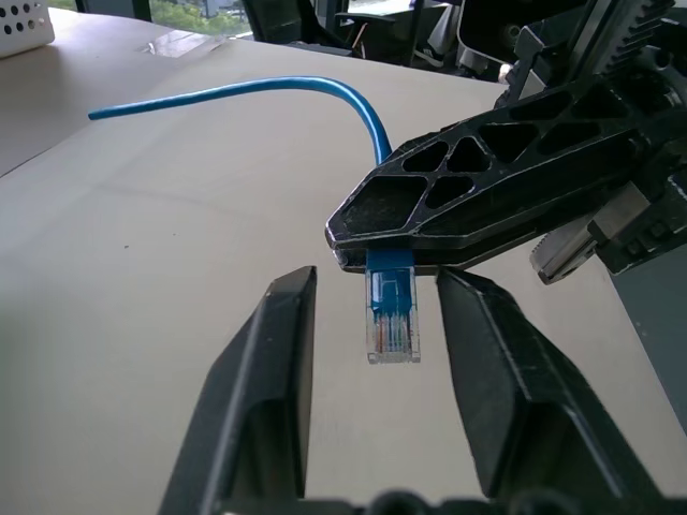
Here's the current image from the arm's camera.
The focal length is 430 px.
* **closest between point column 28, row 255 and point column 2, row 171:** Point column 28, row 255
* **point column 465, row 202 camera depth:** 9 centimetres
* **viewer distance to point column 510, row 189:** 9 centimetres
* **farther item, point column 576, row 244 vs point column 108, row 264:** Point column 108, row 264
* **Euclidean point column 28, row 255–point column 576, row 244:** 25 centimetres
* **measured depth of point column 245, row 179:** 29 centimetres
